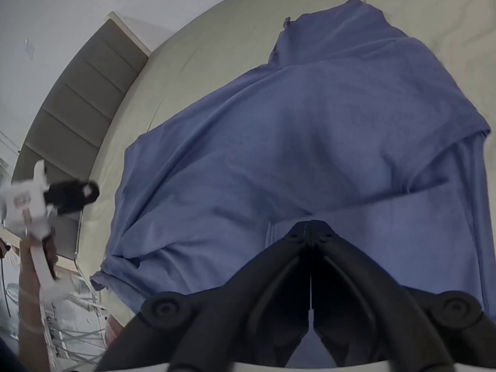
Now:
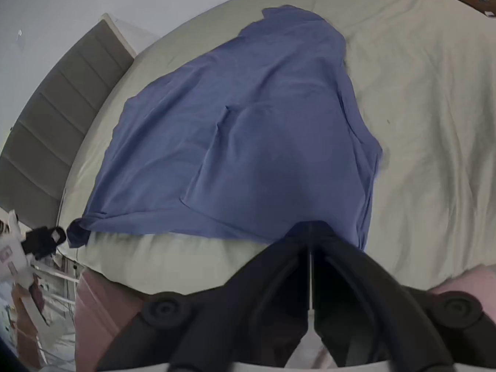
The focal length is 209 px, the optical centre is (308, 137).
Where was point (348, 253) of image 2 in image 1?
on the gripper
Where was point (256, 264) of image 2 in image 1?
on the gripper
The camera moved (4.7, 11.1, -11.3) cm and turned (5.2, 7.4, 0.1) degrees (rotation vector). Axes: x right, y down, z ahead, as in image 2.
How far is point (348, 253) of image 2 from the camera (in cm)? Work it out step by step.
Match in image 1: it moves with the camera, so can't triangulate
Estimated depth ~ 7.2 cm
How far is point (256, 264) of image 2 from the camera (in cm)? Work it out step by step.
Match in image 1: it moves with the camera, so can't triangulate
Estimated depth ~ 6.8 cm
